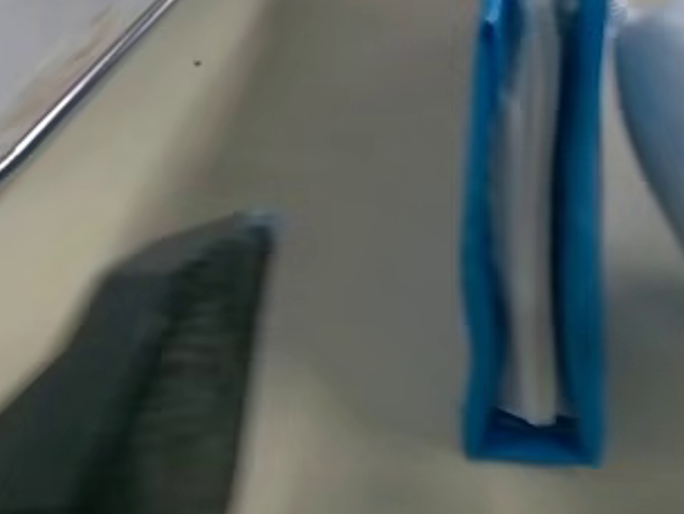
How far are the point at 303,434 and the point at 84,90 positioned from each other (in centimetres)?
7.8

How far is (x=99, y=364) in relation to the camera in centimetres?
7.1

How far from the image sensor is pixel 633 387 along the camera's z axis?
0.149 meters

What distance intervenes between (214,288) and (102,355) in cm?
1.6

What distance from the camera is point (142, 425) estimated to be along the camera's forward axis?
0.069 metres

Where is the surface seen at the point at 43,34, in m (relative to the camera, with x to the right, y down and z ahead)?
(-0.073, -0.055, 0.224)

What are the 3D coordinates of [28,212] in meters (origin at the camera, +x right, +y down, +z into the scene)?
(-0.058, -0.009, 0.173)

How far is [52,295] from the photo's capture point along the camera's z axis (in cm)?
15.9

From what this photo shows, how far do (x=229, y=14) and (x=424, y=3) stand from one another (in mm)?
53

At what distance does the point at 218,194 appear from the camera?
17.9 cm

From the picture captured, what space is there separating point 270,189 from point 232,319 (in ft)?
0.302

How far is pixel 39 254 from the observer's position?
166mm

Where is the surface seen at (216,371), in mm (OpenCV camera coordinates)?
(-11, 10, 87)

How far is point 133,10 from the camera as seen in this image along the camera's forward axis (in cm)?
19.1

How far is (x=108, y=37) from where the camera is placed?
0.184 meters

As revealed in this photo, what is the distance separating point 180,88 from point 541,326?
112 mm

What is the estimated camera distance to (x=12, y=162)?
0.495ft
